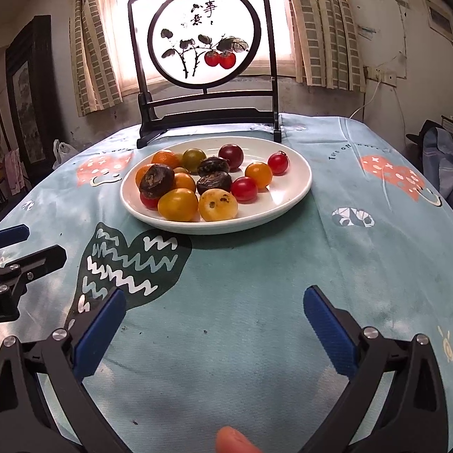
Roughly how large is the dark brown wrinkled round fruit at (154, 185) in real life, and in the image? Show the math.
True span ≈ 4.2 cm
Opposite edges: (146, 197), (169, 166)
Apparent span = sqrt((169 - 146)^2 + (197 - 166)^2) = 39 px
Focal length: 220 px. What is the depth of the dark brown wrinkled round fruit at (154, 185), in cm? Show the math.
Distance = focal length * true span / apparent span = 220 * 4.2 / 39 = 23.7 cm
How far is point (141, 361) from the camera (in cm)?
12.8
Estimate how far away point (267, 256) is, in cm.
19.1
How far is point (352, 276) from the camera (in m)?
0.154
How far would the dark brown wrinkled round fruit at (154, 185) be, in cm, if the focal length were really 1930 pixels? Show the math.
Distance = focal length * true span / apparent span = 1930 * 4.2 / 39 = 207.8 cm
